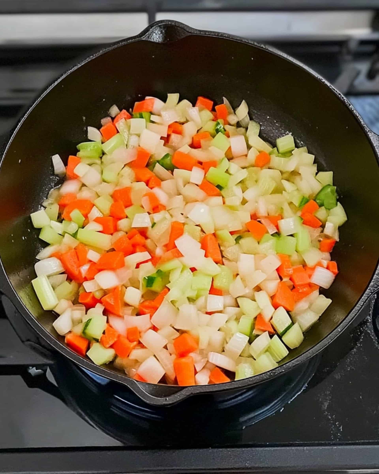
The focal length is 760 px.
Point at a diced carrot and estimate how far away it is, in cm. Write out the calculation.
Location: (283, 297)
Edge pixels: (280, 282), (287, 310)
Size in pixels = √((287 - 280)² + (310 - 282)²) = 29 px
True size ≈ 2.0 cm
Depth = focal length × true size / size in pixels = 760 × 2.0 / 29 = 52.4 cm
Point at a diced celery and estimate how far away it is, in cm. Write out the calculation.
Location: (45, 292)
Edge pixels: (37, 276), (52, 309)
Size in pixels = √((52 - 37)² + (309 - 276)²) = 36 px
True size ≈ 2.4 cm
Depth = focal length × true size / size in pixels = 760 × 2.4 / 36 = 50.7 cm
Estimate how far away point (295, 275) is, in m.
0.528
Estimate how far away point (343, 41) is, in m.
0.646
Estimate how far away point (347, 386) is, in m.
0.488
